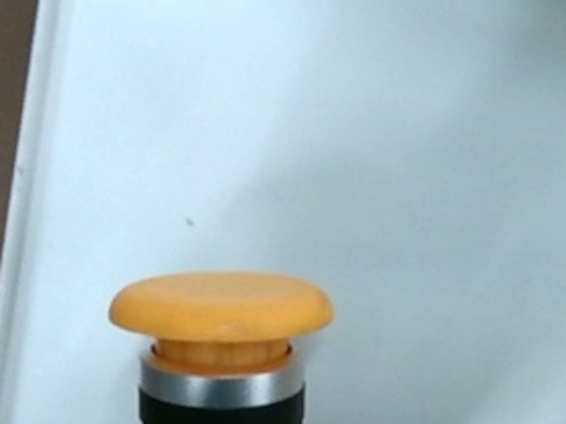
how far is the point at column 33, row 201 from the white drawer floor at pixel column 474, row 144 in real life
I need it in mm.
Roughly 100 millimetres

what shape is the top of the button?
it's a wide, round mushroom-like cap with a slightly flattened top.

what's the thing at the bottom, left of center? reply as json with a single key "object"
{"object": "push button"}

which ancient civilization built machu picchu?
the inca

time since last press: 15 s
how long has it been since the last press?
15 seconds

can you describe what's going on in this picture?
a mushroom-style button with a yellow-orange cap, a silvery ring and a black base pokes up from the bottom of the view. behind it is a mostly plain, pale surface with soft shadows and a raised edge on the left, and there's a bit of brown in the top left corner.

